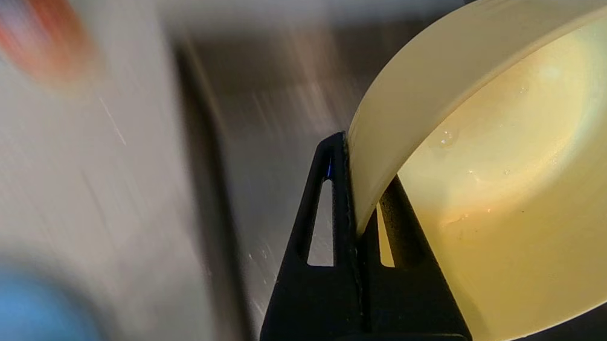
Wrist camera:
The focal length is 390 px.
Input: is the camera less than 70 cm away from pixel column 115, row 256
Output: Yes
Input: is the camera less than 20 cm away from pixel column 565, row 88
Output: Yes
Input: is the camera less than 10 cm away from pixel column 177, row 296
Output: No
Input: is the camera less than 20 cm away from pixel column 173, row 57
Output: No
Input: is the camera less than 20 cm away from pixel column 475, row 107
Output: Yes
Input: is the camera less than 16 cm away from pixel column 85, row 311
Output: No
